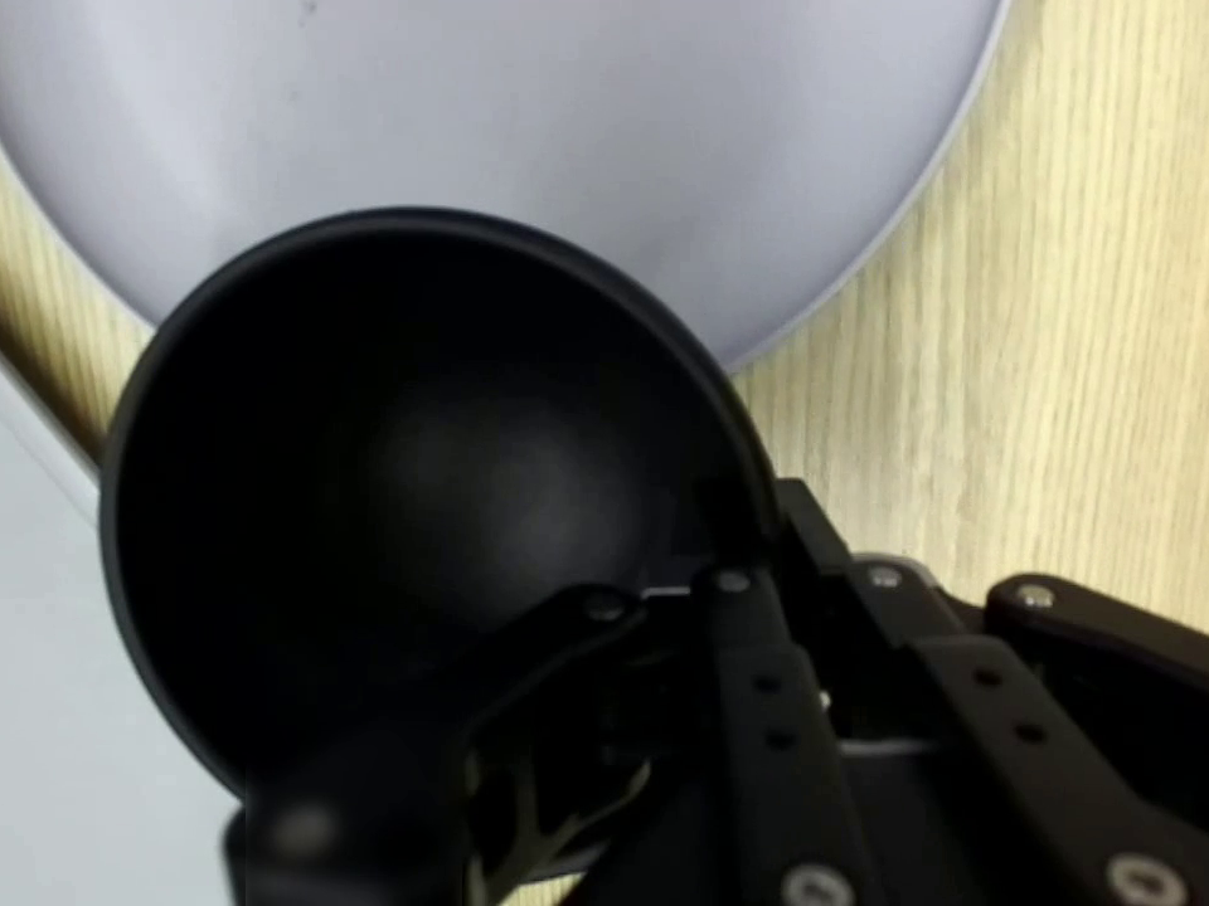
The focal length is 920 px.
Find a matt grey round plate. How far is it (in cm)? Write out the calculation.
Pixel: (705, 134)
Edge pixels: (25, 183), (919, 183)
Size in pixels = 919 - 25 = 894 px
Physical size: about 22.9 cm
Depth = focal length * physical size / size in pixels = 920 * 22.9 / 894 = 23.6 cm
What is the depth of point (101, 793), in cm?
29.1
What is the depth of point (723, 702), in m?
0.097
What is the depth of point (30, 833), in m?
0.298
